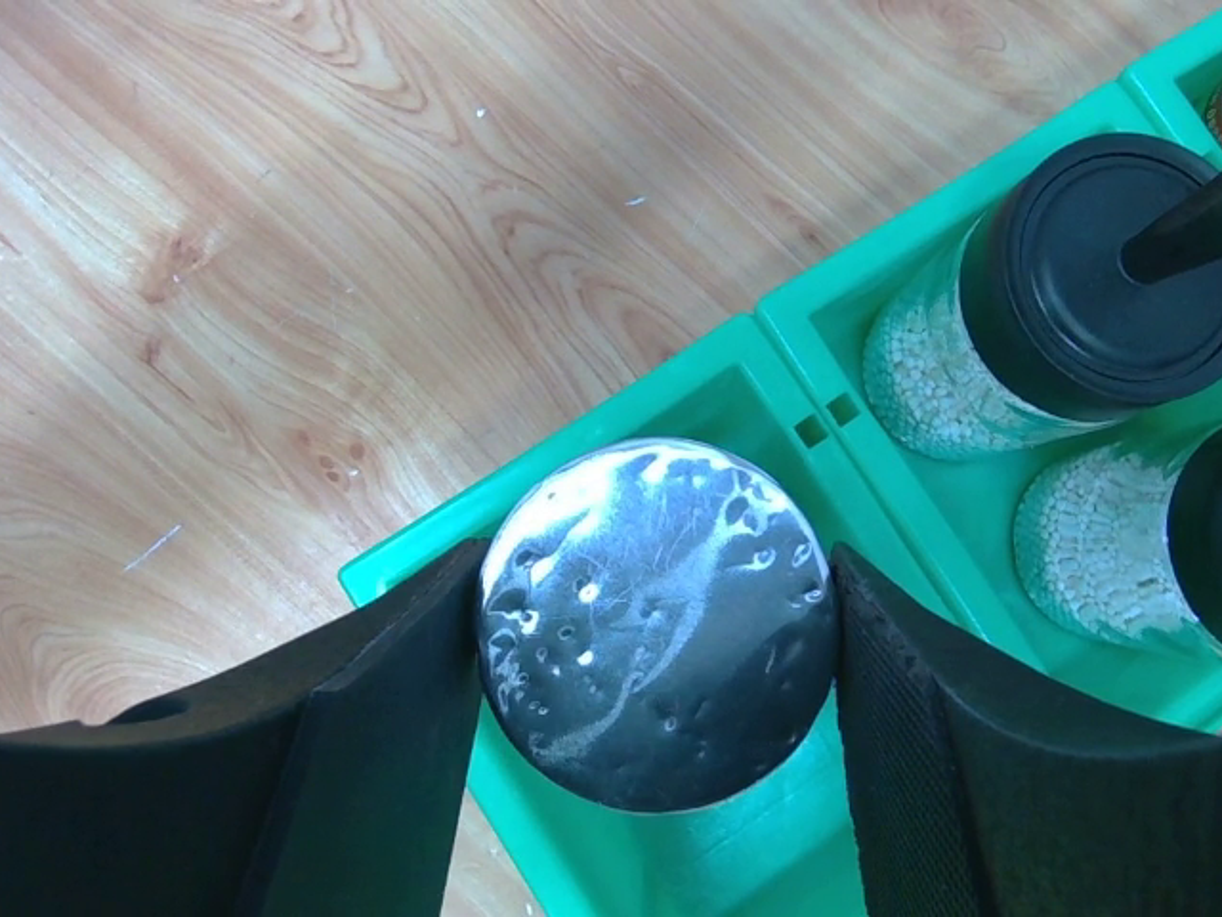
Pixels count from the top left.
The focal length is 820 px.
Prompt: How far is the silver-lidded jar at (x=653, y=621) from me, looking through this camera? Tell me briefly.
Response: Close to 0.121 m.

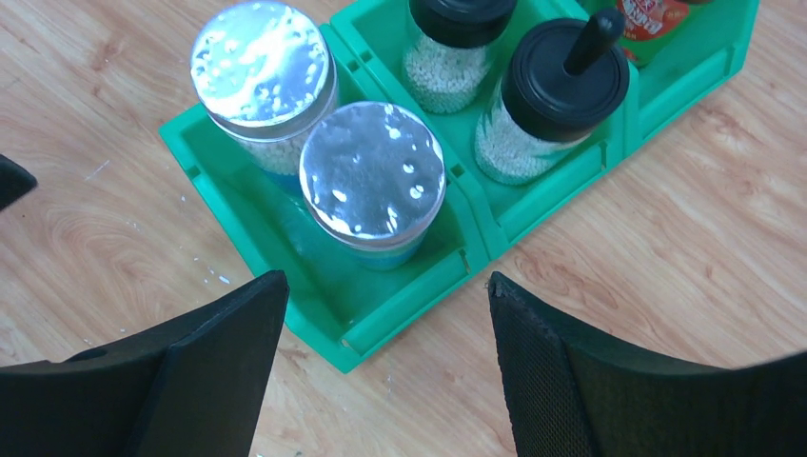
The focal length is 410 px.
Prompt: How far is the free shaker at (x=561, y=88) from me, looking through this camera? Tell me briefly.
Response: Close to 0.208 m.

